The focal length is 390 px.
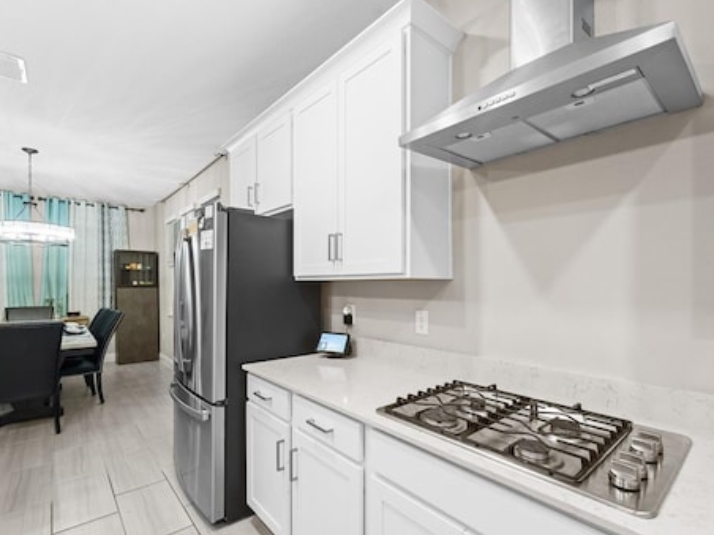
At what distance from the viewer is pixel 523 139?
1460 millimetres

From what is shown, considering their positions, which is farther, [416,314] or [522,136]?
[416,314]

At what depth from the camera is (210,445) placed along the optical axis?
1994mm

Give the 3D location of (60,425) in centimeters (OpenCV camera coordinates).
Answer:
(-265, 142, 341)

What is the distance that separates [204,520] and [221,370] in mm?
866

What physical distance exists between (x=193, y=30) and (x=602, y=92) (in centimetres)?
217

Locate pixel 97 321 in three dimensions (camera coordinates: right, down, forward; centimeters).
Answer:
(-298, 63, 444)

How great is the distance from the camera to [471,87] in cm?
182

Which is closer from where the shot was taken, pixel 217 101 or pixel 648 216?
pixel 648 216

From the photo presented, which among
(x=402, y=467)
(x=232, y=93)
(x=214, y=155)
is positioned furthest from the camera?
(x=214, y=155)

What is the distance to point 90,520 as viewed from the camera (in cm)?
207

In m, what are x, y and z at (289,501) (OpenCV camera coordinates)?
(-0.30, 1.05, 1.70)

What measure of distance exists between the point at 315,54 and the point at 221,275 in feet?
5.03

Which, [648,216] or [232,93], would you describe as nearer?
[648,216]

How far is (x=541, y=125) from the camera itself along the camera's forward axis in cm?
134

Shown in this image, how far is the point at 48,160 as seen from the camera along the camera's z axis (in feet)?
14.3

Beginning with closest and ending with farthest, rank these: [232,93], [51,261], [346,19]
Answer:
[346,19] → [232,93] → [51,261]

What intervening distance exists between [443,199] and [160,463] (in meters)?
2.66

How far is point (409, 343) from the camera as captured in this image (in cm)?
206

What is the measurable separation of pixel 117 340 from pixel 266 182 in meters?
4.81

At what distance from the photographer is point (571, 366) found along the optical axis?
1447mm

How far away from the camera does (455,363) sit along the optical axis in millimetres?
1794

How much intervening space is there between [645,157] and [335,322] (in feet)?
5.86
